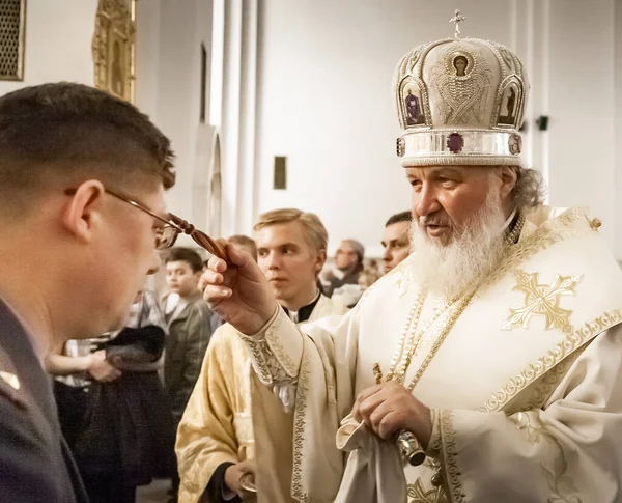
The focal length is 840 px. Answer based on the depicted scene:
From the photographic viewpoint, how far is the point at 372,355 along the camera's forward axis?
2.68m

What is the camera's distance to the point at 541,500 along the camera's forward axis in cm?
218

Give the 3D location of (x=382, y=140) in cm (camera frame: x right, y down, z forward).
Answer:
(70, -109, 824)

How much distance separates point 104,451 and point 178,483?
543 mm

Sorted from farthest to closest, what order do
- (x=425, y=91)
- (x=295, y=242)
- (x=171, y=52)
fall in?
(x=171, y=52), (x=295, y=242), (x=425, y=91)

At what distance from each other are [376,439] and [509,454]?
1.15 feet

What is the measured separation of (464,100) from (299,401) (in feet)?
3.68

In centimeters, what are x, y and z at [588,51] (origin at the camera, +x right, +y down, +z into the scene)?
(270, -195, 821)

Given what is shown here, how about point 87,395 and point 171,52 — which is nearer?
point 87,395

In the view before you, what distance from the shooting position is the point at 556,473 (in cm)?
225

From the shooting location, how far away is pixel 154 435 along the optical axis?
3.48 metres

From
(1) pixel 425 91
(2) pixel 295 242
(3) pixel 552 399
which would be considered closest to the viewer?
(3) pixel 552 399

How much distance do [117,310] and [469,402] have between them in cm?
148

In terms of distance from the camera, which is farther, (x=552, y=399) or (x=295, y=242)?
(x=295, y=242)

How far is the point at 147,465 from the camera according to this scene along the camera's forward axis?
3434 mm

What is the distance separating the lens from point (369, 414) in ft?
7.00

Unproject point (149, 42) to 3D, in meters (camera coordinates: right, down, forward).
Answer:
(-0.83, -1.08, 4.34)

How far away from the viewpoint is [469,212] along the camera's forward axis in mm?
2639

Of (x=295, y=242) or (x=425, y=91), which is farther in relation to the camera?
(x=295, y=242)

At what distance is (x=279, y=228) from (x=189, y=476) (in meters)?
1.14

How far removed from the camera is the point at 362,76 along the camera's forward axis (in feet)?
27.1

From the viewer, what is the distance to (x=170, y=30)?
4.79m

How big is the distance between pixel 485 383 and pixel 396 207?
5828 millimetres
